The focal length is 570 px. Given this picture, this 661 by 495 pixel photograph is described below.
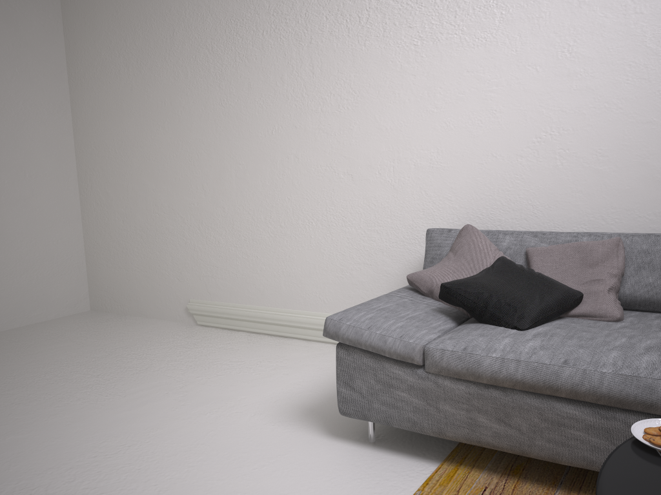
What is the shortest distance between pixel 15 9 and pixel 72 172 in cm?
126

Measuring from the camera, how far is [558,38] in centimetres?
270

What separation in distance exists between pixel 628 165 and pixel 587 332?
3.37 ft

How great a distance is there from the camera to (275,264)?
377 centimetres

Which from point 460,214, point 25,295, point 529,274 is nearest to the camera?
point 529,274

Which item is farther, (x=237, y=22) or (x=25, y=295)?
(x=25, y=295)

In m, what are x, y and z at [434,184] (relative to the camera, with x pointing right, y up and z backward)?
(0.44, 0.35, -3.12)

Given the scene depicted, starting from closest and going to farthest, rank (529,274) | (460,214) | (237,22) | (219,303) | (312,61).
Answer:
(529,274)
(460,214)
(312,61)
(237,22)
(219,303)

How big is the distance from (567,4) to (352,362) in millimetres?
1928

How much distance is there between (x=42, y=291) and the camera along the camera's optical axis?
14.9 feet

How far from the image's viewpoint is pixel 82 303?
4.83 meters

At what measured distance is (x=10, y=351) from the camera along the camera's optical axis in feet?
12.2

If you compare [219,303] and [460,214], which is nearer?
[460,214]

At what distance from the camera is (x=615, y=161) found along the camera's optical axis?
8.66ft

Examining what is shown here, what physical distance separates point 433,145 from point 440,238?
59 cm

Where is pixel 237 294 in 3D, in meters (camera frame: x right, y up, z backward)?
(-0.80, -0.33, -3.98)

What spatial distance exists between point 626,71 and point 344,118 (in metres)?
1.50

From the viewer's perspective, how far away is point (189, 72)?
396cm

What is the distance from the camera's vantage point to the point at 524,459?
203 cm

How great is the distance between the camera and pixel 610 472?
1.09m

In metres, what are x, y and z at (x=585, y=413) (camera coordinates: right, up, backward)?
(0.70, -0.50, -1.72)

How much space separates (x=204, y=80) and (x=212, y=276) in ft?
4.46

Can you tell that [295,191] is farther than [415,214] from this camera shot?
Yes
